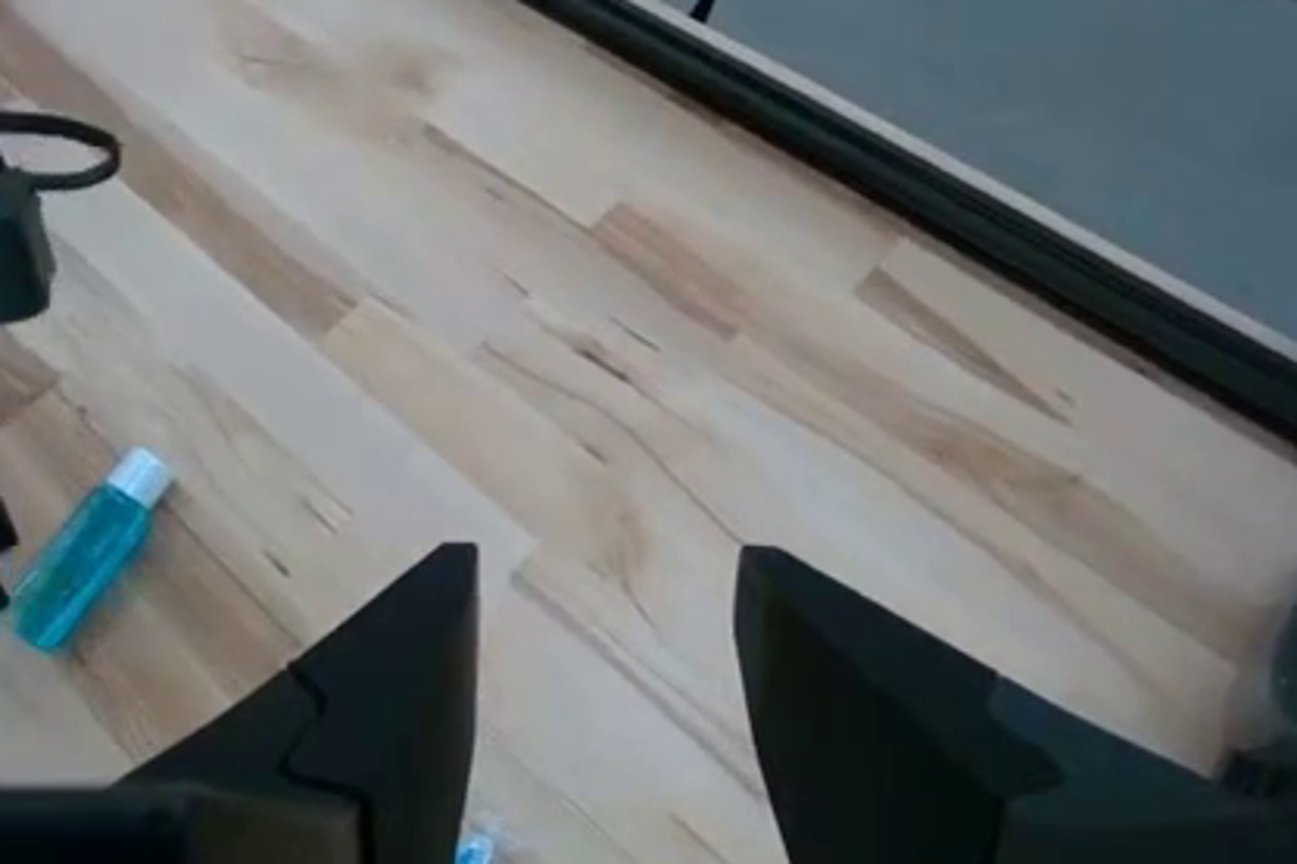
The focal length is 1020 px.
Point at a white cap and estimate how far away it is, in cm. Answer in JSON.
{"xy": [141, 475], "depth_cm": 43.8}
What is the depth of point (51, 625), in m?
0.414
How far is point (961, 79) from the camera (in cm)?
156.2
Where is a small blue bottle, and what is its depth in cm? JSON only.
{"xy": [91, 547], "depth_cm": 42.5}
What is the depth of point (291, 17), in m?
0.588
